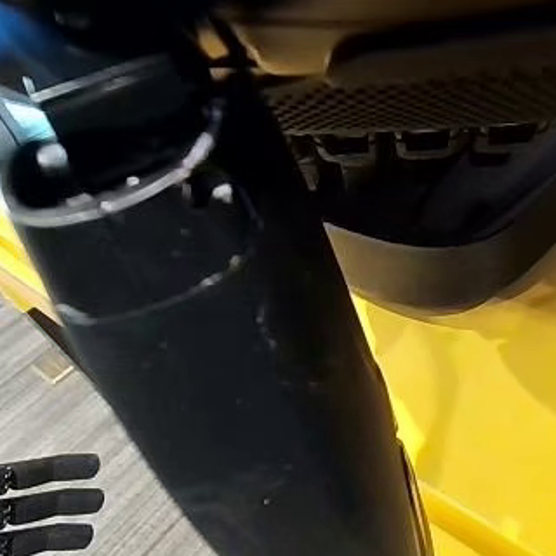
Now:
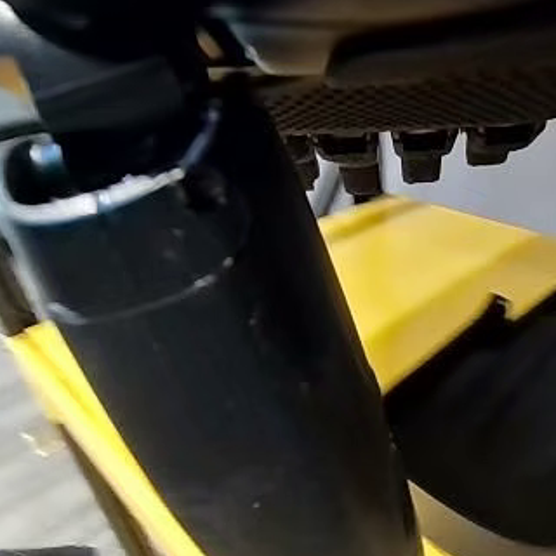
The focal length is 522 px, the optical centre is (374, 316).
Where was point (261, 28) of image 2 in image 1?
on the gripper
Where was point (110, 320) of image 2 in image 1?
on the gripper
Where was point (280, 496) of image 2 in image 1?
on the gripper
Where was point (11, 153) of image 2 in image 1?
on the gripper
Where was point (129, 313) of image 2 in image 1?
on the gripper
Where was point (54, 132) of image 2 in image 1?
on the gripper
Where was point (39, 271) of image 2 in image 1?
on the gripper
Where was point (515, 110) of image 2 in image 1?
on the gripper
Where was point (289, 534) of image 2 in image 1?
on the gripper
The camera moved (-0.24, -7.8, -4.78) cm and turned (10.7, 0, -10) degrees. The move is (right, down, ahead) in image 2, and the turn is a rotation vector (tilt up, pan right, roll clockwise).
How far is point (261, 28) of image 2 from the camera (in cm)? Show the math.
Same point in image 1: it moves with the camera, so can't triangulate
Estimated depth ≈ 5.5 cm
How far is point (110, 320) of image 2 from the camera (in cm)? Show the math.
Same point in image 1: it moves with the camera, so can't triangulate
Estimated depth ≈ 5.7 cm
